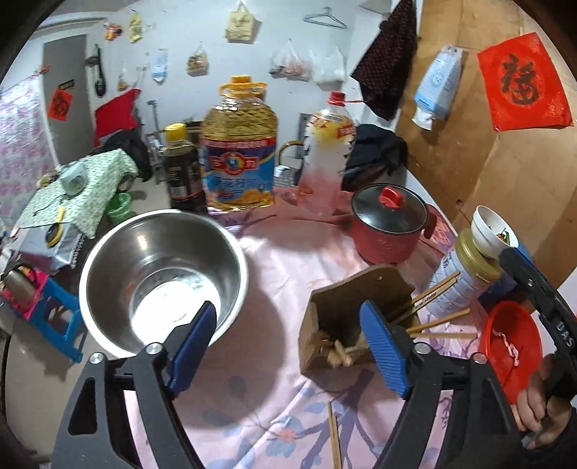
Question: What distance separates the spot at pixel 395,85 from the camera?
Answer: about 817 millimeters

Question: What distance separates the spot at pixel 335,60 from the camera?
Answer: about 1580 millimeters

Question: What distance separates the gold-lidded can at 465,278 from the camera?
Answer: about 314 millimeters

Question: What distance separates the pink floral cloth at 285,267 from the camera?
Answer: about 457 millimeters

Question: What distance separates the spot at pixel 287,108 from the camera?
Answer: about 2059 millimeters

